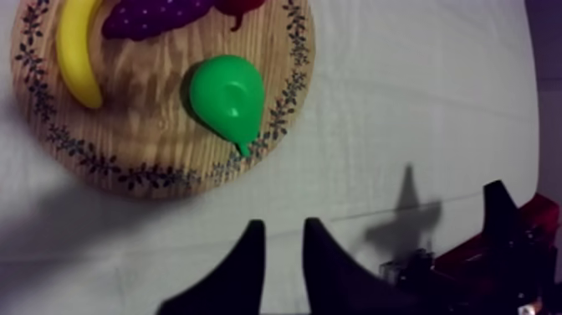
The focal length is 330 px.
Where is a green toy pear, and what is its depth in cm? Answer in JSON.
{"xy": [224, 94], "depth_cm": 26.7}
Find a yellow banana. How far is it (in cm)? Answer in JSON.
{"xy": [77, 54], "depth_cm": 22.7}
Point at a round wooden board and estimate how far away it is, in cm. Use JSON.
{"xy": [150, 126], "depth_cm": 29.6}
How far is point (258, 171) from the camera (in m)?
0.356
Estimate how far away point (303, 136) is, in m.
0.380
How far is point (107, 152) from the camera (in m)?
0.274
